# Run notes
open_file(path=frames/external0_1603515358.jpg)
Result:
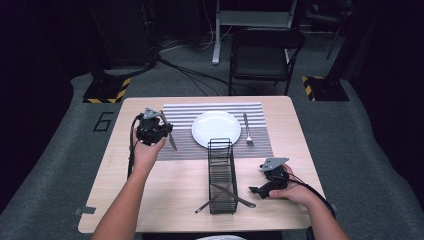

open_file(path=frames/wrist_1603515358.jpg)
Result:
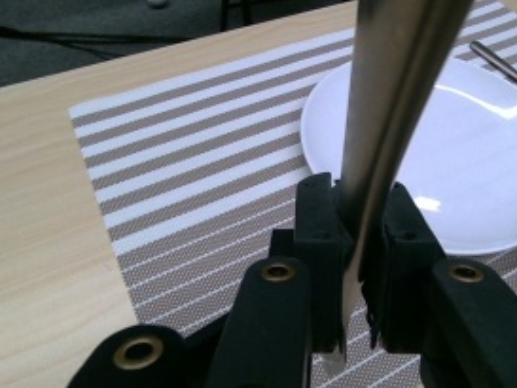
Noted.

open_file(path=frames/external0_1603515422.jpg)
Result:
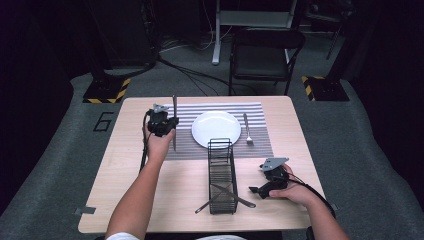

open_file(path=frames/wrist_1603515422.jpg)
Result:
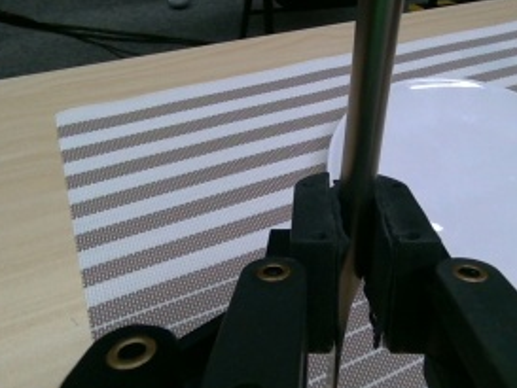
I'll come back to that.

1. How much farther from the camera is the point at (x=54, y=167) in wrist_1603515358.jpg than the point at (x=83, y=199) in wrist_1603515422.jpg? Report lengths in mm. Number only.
60
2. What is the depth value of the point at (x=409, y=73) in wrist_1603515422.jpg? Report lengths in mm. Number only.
330
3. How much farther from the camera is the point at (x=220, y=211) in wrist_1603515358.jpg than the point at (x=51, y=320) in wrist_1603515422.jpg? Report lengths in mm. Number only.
71
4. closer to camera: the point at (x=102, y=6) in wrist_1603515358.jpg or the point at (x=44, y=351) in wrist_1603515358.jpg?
point at (x=44, y=351) in wrist_1603515358.jpg
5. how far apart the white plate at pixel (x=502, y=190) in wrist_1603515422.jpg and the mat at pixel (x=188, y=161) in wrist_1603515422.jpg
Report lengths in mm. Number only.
206
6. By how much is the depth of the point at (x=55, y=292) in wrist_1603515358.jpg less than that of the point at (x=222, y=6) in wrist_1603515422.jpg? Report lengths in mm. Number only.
1305
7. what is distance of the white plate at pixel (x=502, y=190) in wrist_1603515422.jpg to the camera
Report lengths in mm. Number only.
250
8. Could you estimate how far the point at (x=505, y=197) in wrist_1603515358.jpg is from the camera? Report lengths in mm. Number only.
272
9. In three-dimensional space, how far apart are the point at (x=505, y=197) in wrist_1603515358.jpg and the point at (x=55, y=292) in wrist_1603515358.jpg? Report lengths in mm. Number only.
300
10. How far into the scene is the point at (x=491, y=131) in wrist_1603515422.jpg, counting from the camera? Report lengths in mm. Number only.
279
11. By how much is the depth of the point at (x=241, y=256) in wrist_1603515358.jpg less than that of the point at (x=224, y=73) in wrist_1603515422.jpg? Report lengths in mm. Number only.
64
